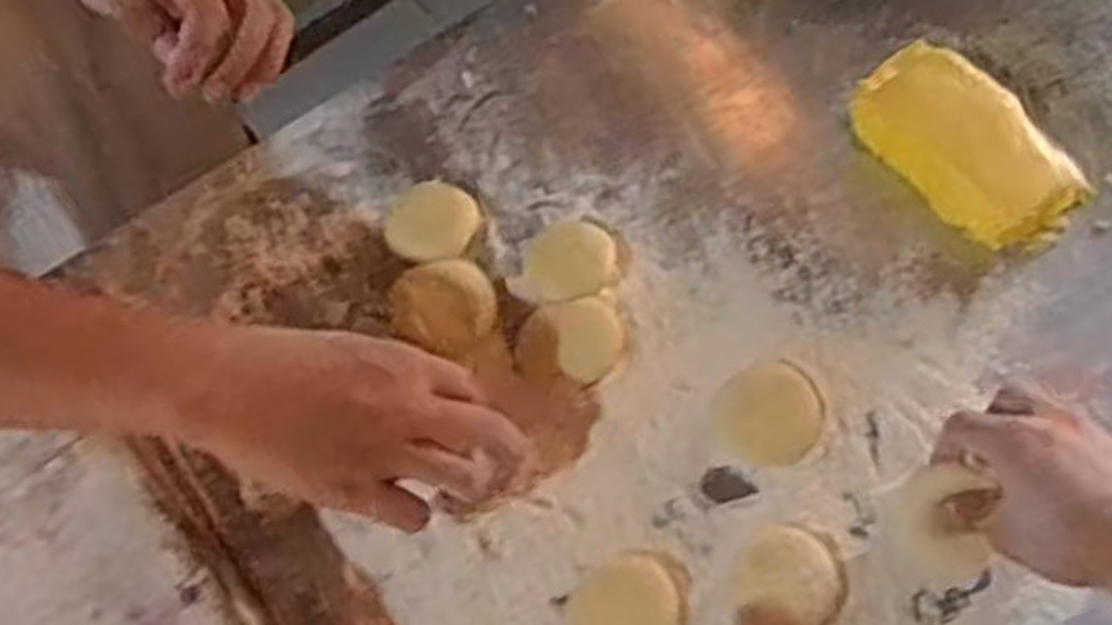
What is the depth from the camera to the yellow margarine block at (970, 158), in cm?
70.0
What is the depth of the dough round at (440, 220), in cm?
69.3
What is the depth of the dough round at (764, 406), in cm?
63.5
